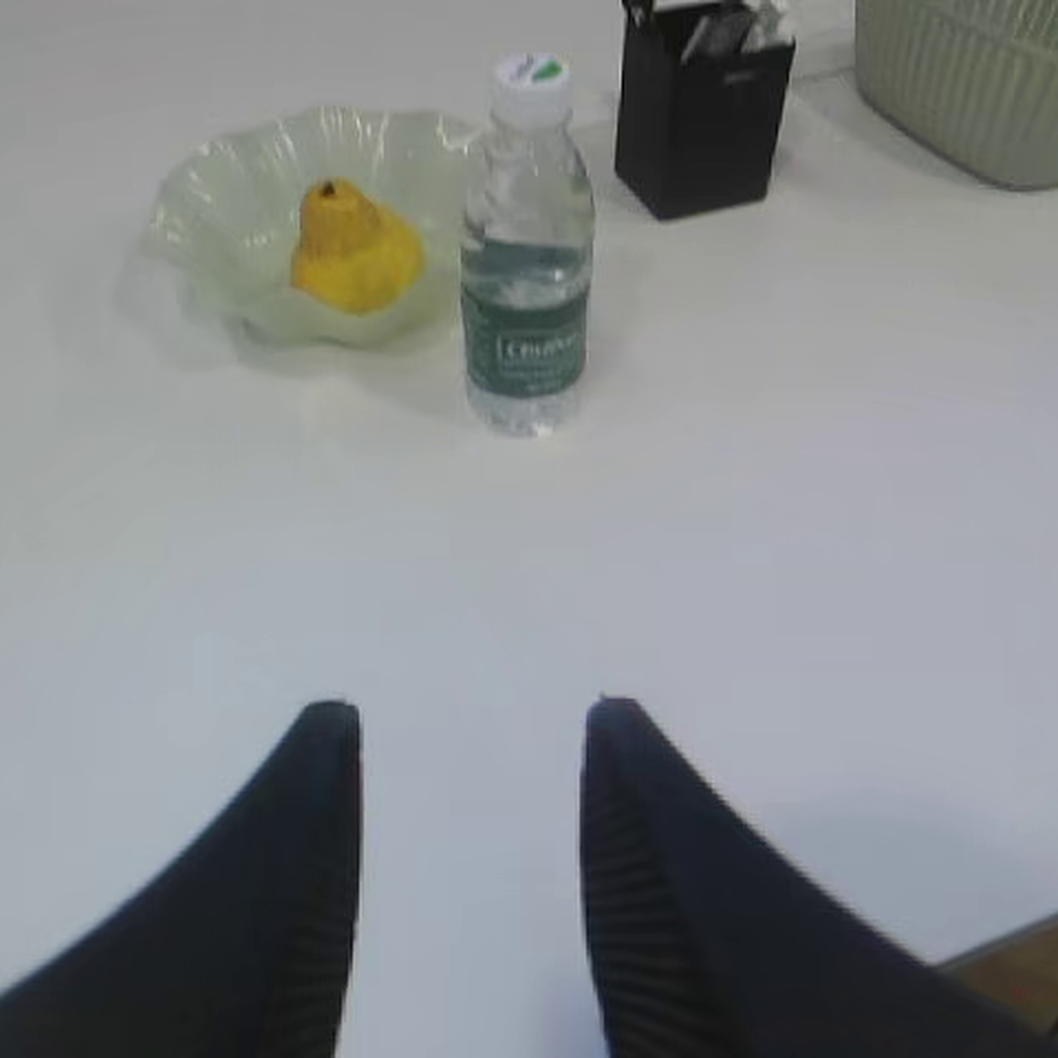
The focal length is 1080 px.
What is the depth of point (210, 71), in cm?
85.0
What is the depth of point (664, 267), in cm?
63.9
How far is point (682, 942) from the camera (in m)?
0.075
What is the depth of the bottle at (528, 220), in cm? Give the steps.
Physical size ~ 17.6 cm
Opposite edges: (516, 435), (538, 54)
Apparent size = sqrt((538 - 516)**2 + (435 - 54)**2) = 382 px
Depth = focal length * physical size / apparent size = 1080 * 17.6 / 382 = 49.8 cm
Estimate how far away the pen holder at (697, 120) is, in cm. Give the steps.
Physical size ~ 9.6 cm
Opposite edges: (621, 106), (779, 119)
Apparent size = sqrt((779 - 621)**2 + (119 - 106)**2) = 159 px
Depth = focal length * physical size / apparent size = 1080 * 9.6 / 159 = 65.2 cm
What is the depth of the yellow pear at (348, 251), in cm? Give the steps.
Physical size ~ 6.6 cm
Opposite edges: (300, 220), (406, 288)
Apparent size = sqrt((406 - 300)**2 + (288 - 220)**2) = 126 px
Depth = focal length * physical size / apparent size = 1080 * 6.6 / 126 = 56.6 cm
